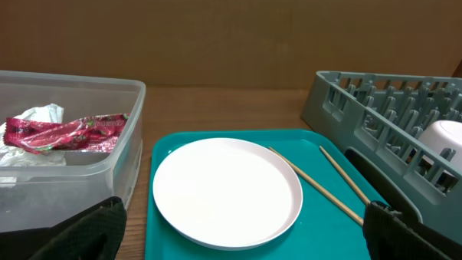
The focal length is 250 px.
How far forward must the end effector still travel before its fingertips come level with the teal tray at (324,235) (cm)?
Around 13.3 centimetres to go.
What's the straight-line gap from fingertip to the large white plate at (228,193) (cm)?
About 23.4 centimetres.
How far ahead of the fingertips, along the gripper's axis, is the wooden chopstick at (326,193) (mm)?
198 millimetres or so.
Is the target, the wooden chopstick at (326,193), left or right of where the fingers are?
Pretty sure it's right.
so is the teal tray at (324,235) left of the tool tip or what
No.
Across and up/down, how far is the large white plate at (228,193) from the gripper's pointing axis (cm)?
The gripper should go 2.2 centimetres to the left and 15.1 centimetres down.
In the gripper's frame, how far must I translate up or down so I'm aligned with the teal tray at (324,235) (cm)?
The up/down move of the end effector in its own frame that lines it up with the teal tray at (324,235) is 17.5 centimetres down.
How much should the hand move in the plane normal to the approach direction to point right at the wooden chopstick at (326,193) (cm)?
To center the wooden chopstick at (326,193) on the tool axis, the gripper moves 11.3 centimetres to the right and 16.9 centimetres down.
